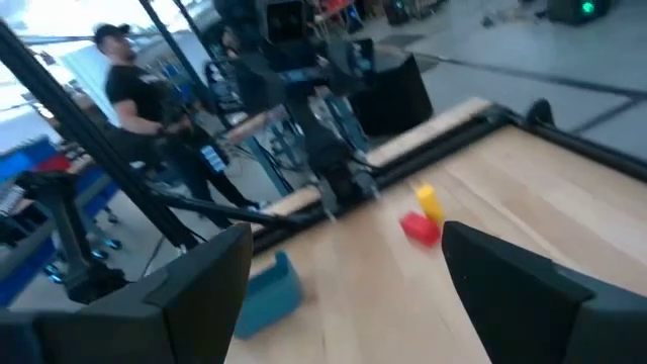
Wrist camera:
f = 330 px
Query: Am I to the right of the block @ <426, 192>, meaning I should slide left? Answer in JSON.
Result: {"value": false}
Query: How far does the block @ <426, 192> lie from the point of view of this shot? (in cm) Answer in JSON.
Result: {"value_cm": 52.9}
